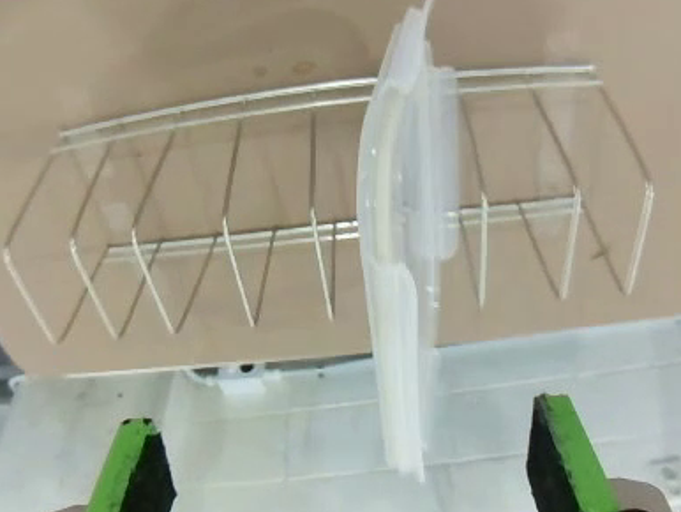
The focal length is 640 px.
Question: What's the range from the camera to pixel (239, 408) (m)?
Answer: I'd say 1.70 meters.

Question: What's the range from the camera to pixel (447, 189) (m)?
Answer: I'd say 0.37 meters.

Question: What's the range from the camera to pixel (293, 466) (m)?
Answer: I'd say 1.53 meters.

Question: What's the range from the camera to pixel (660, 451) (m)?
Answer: I'd say 1.36 meters.

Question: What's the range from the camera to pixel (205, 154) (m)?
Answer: I'd say 0.36 meters.

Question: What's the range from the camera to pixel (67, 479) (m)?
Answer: I'd say 1.58 meters.

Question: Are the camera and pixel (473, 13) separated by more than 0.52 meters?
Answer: no

